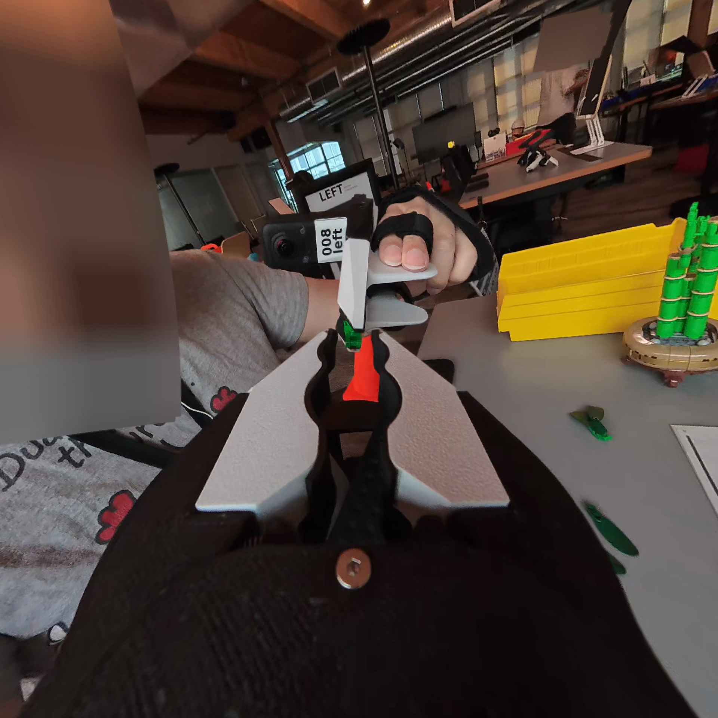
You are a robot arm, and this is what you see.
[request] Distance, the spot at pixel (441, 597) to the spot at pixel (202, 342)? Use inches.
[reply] The spot at pixel (441, 597) and the spot at pixel (202, 342) sit about 14.1 inches from each other.
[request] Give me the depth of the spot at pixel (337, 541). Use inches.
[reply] Along the camera's viewing axis, the spot at pixel (337, 541) is 12.6 inches out.
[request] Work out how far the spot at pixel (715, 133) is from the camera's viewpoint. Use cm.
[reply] The distance between the lens and the spot at pixel (715, 133) is 209.8 centimetres.
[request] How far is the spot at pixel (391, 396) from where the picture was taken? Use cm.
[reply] The camera is separated from the spot at pixel (391, 396) by 9.9 centimetres.
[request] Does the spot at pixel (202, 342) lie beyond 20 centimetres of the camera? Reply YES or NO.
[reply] YES
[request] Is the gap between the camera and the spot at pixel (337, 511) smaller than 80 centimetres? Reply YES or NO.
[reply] YES
